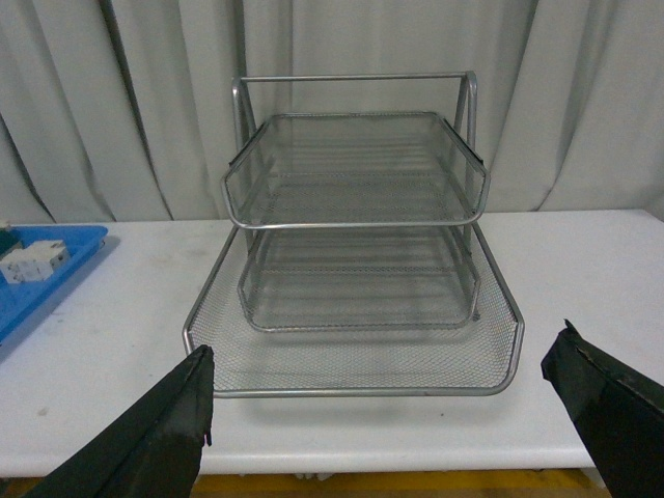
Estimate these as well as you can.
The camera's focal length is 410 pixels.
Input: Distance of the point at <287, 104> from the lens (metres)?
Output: about 0.659 m
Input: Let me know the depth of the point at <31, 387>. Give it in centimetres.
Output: about 44.2 cm
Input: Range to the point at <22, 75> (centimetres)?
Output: about 61.5 cm
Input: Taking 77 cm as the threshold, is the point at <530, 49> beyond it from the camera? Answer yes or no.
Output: no
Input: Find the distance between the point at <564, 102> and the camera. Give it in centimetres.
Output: about 63.7 cm
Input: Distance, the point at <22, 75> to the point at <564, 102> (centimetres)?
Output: about 82.8 cm
